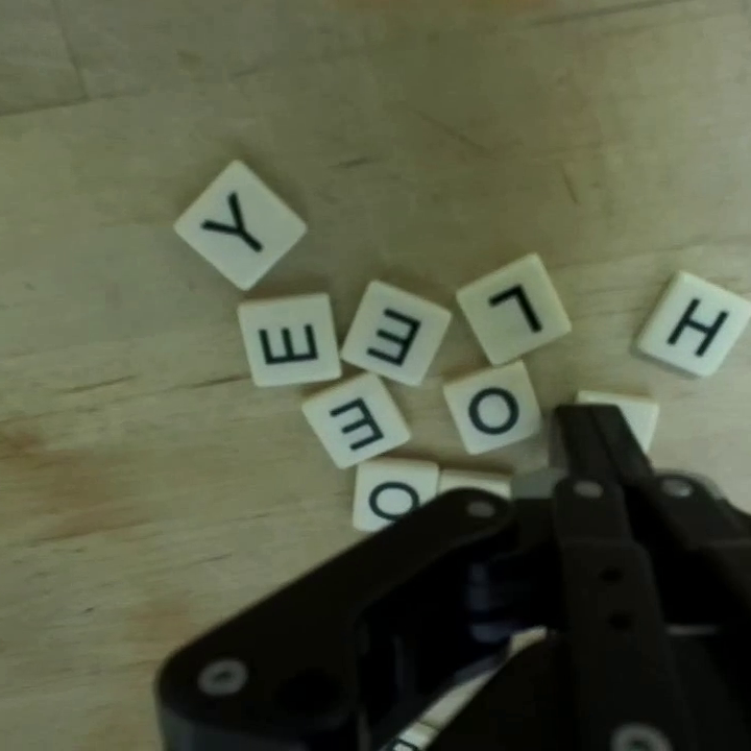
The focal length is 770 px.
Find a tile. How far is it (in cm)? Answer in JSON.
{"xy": [242, 227], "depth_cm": 15.1}
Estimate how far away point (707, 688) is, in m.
0.086
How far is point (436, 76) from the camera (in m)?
0.144
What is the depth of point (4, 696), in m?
0.205
